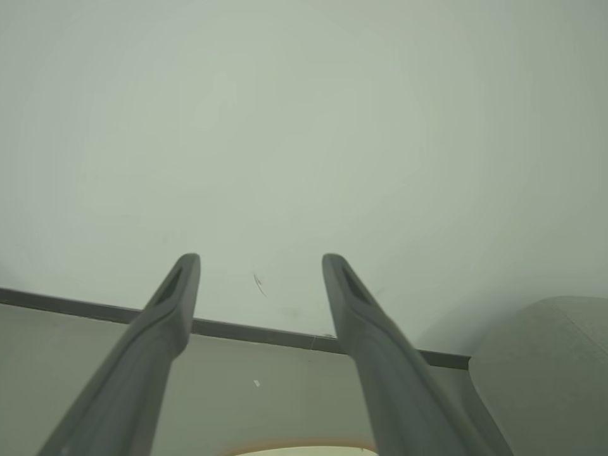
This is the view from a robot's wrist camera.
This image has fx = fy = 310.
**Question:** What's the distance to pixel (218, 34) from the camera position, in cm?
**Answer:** 42.1cm

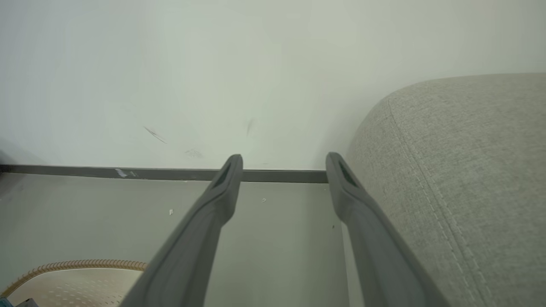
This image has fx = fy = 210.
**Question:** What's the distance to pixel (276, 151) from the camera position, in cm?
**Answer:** 50.7cm

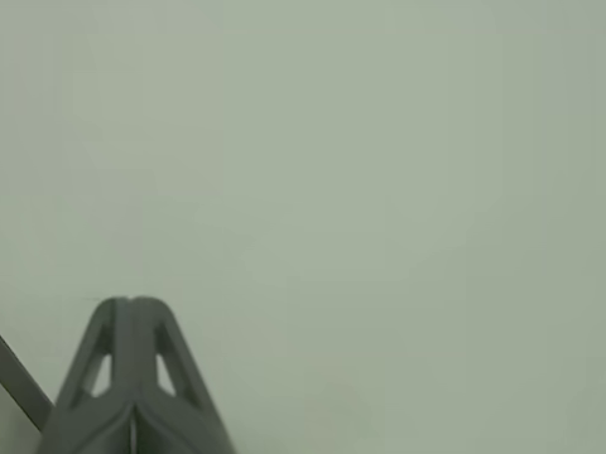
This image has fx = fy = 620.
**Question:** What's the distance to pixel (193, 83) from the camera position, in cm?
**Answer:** 53.1cm

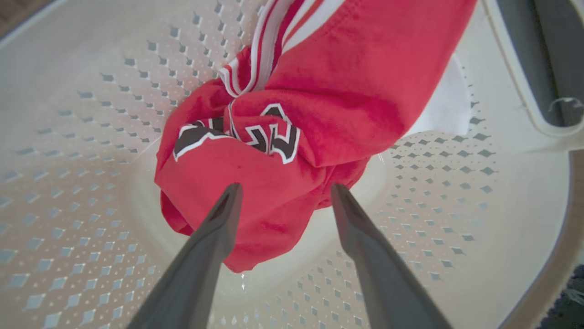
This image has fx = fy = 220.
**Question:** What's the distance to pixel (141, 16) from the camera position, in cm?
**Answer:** 8.9cm

